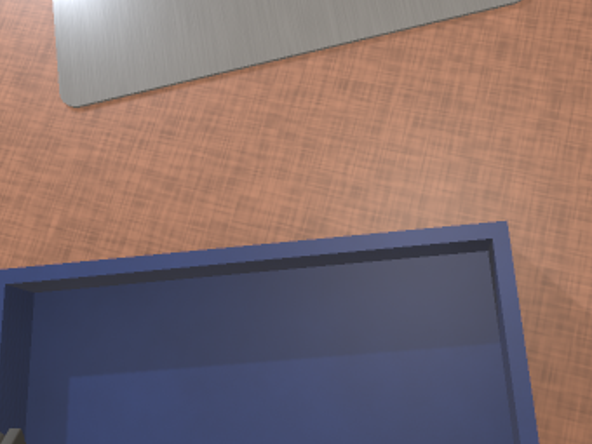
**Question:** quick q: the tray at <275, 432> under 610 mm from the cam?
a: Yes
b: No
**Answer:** a: Yes

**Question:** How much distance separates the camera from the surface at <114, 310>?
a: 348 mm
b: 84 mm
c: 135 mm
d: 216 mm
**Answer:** a: 348 mm

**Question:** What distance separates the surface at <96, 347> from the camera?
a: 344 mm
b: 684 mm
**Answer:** a: 344 mm

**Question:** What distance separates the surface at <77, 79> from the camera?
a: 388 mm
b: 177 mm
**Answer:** a: 388 mm

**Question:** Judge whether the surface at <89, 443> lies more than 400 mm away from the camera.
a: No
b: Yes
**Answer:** a: No

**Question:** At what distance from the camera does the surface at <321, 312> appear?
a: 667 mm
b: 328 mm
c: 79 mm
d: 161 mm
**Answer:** b: 328 mm

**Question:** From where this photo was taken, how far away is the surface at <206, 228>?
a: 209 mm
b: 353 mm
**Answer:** b: 353 mm

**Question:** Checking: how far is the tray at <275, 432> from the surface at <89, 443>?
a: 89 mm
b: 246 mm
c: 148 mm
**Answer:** a: 89 mm

